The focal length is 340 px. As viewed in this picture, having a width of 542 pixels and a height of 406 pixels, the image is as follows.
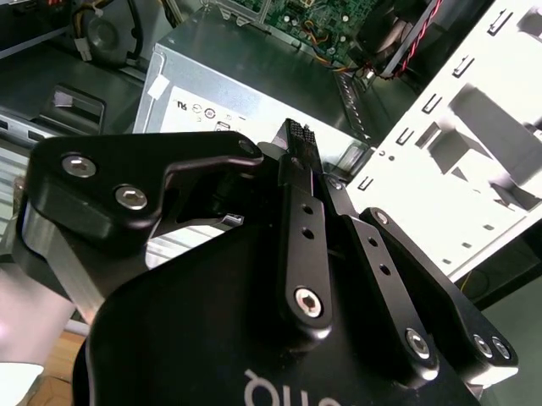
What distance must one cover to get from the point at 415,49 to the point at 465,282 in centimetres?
192.6

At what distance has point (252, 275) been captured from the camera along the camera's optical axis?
0.260 ft

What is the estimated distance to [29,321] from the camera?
0.390 m

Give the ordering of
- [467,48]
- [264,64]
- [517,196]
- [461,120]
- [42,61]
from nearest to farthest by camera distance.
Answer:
[467,48] → [264,64] → [42,61] → [461,120] → [517,196]

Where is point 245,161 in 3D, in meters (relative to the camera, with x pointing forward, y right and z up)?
(0.112, -0.008, 0.013)

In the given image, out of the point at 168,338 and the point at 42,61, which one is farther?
the point at 42,61

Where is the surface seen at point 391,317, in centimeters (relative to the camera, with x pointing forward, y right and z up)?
(7.5, 2.8, -2.6)

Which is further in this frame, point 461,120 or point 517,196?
point 517,196

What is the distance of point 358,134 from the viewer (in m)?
0.219

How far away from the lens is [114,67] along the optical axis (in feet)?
1.101

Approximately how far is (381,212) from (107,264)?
0.099 meters

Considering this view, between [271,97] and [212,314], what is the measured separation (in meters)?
0.156

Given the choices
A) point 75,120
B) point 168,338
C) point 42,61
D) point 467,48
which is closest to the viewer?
point 168,338

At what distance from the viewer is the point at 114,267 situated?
7.3 centimetres

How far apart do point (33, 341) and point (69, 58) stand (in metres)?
0.322

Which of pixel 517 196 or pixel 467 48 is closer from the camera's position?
pixel 467 48

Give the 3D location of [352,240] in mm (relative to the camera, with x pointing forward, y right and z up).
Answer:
(100, 25, -12)

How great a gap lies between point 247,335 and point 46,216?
5.2 centimetres

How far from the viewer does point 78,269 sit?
0.071m

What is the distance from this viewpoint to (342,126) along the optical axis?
0.217 metres

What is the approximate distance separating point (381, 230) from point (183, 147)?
74mm

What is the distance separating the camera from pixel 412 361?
6.7 cm

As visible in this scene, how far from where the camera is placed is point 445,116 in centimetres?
35.7
